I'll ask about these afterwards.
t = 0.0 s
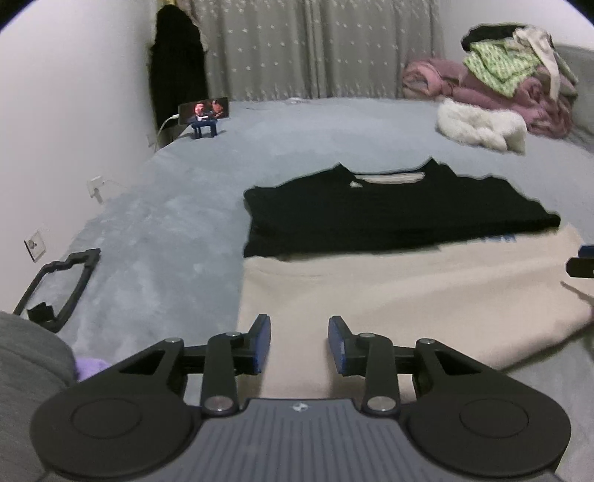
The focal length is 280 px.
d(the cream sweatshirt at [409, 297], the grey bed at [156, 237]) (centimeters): 26
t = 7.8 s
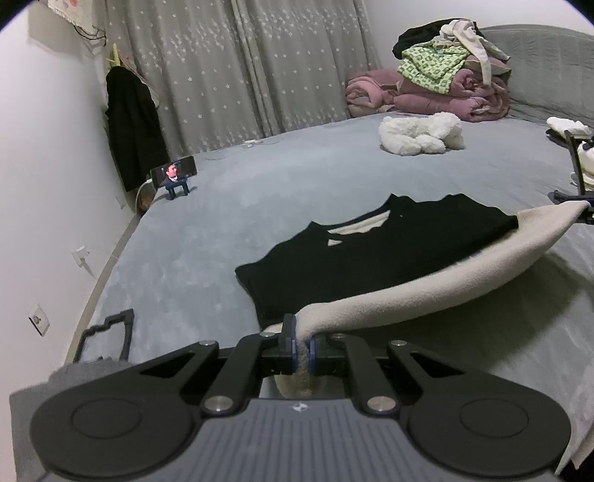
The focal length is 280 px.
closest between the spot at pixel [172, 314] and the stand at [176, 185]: spot at pixel [172, 314]
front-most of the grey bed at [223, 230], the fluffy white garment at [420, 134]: grey bed
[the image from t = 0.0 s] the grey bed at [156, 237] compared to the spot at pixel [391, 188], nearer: grey bed at [156, 237]
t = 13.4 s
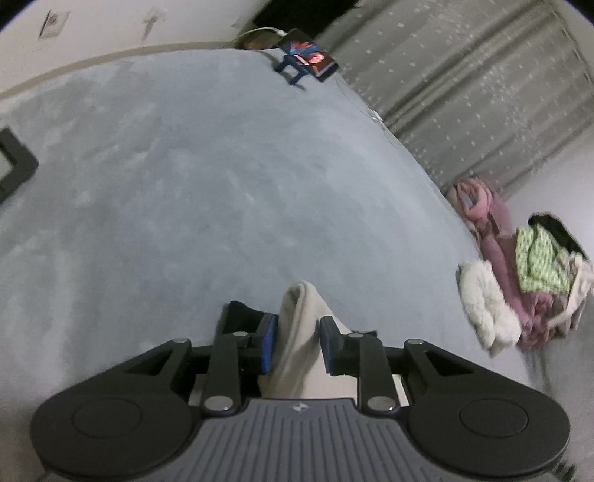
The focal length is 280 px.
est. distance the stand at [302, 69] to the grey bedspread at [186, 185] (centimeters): 57
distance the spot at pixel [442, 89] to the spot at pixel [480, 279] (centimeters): 191
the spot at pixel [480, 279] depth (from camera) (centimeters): 62
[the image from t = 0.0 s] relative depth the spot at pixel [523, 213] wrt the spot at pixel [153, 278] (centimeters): 4
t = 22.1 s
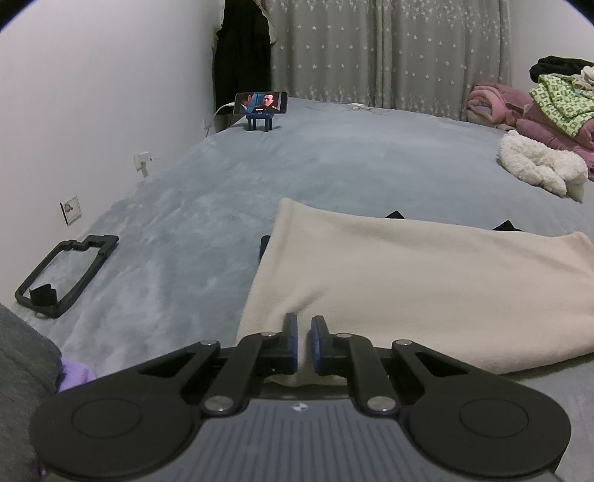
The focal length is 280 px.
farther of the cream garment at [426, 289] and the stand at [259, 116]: stand
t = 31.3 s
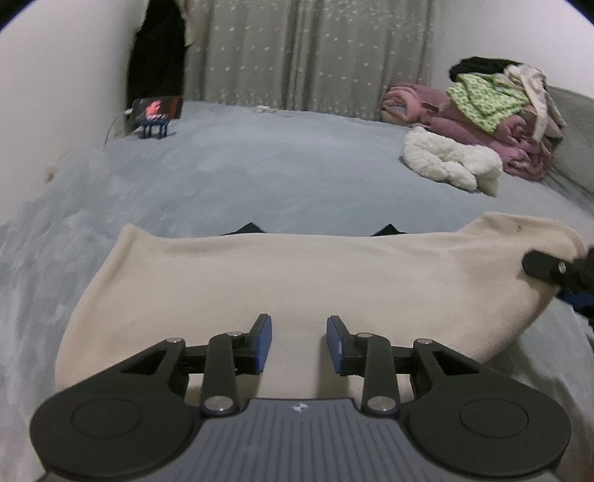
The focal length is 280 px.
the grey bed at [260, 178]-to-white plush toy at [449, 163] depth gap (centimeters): 16
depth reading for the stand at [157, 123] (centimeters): 64
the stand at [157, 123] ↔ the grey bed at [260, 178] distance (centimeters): 49
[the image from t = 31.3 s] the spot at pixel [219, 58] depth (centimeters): 173
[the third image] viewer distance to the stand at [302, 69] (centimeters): 57
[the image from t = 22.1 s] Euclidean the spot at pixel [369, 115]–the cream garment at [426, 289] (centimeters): 102
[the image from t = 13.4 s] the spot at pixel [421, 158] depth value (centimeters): 217
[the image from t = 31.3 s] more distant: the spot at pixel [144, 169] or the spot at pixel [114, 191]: spot at pixel [144, 169]
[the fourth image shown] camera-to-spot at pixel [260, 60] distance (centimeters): 171
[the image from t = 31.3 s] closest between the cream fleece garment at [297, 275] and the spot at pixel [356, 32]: cream fleece garment at [297, 275]
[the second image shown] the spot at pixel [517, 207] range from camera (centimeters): 39
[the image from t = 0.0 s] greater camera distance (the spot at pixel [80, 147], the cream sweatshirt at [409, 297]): spot at pixel [80, 147]
